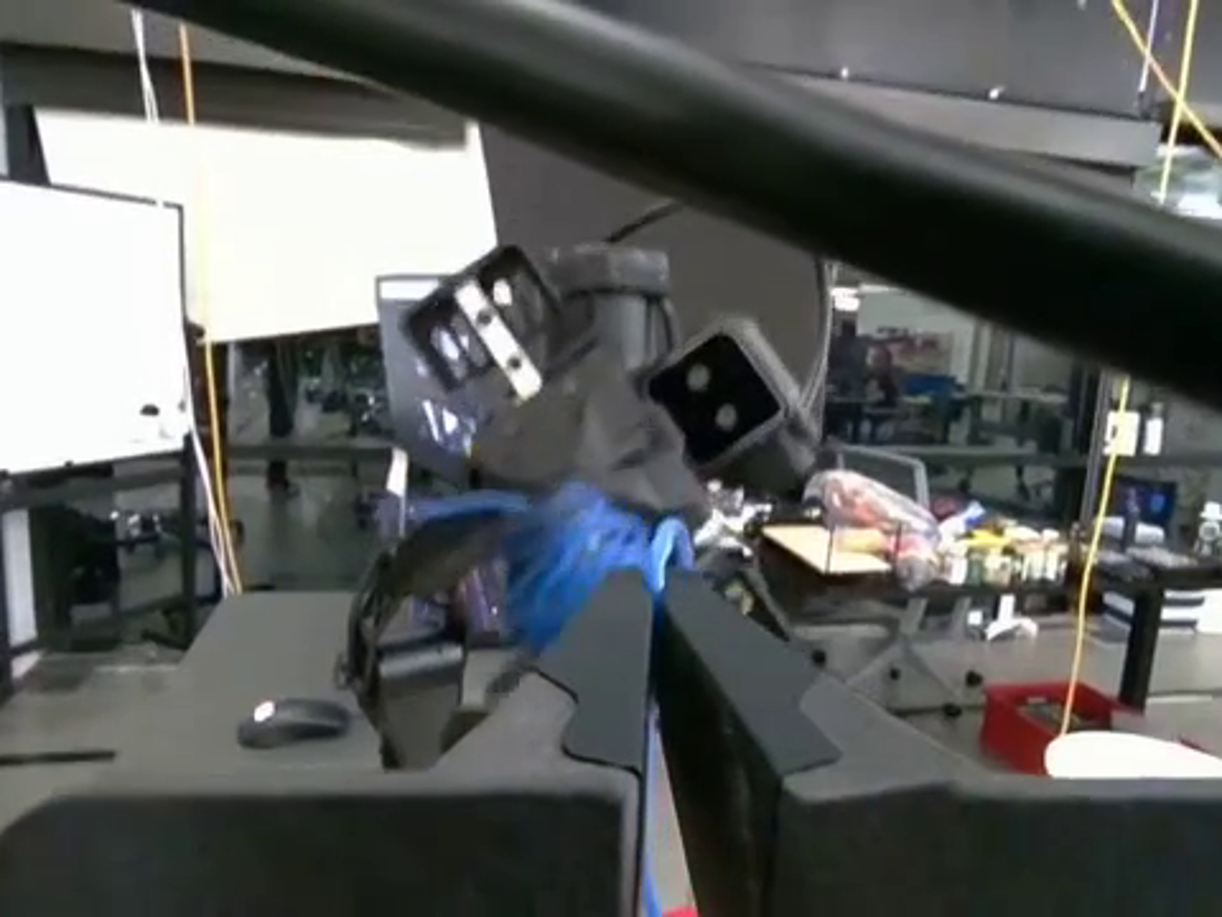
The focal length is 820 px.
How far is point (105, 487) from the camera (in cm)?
285.7
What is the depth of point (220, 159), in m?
3.05
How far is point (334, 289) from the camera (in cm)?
325.3
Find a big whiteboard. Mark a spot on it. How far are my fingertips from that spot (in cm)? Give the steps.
Where the fingertips would meet: at (655, 600), depth ≈ 10.9 cm
Big whiteboard: at (14, 276), depth ≈ 245.0 cm
Forward = object depth - fingertip depth = 245.0 - 10.9 = 234.1 cm
Right of the fingertips ≈ -170.4 cm
Down from the fingertips ≈ -57.4 cm
Total distance = sqrt(forward^2 + right^2 + down^2) = sqrt(234.1^2 + (-170.4)^2 + (-57.4)^2) = 295.2 cm
